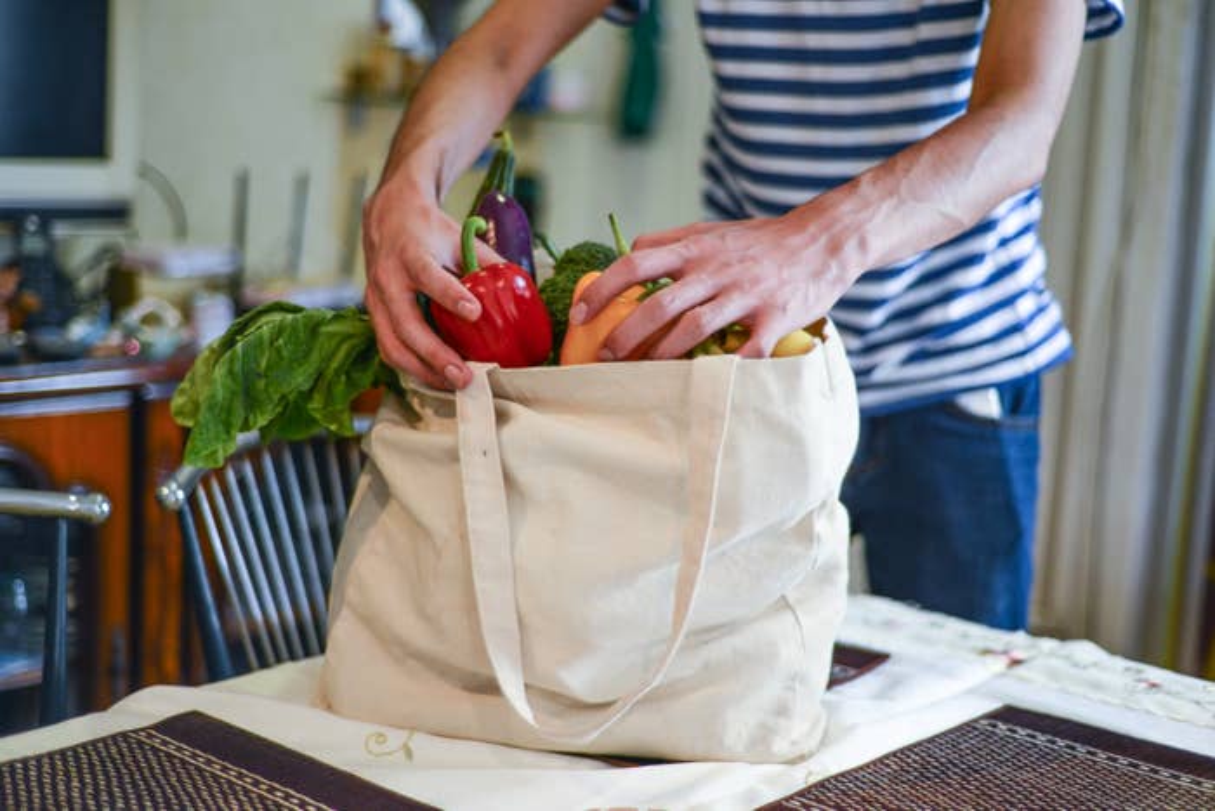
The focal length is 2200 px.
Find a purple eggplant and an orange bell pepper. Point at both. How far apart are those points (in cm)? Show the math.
Purple eggplant: pixel (504, 209), depth ≈ 168.3 cm
Orange bell pepper: pixel (597, 325), depth ≈ 154.2 cm
Offset in the image plane ≈ 11.9 cm
Depth offset = 168.3 − 154.2 = 14.1 cm
Total distance = √(offset in the image plane² + depth offset²) = √(11.9² + 14.1²) = 18.5 cm
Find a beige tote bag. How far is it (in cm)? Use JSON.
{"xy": [604, 560], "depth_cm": 147.9}
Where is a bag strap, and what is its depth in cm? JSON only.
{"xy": [502, 554], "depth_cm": 149.2}
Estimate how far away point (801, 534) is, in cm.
152.3
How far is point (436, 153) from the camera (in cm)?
191.5
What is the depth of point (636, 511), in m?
1.48
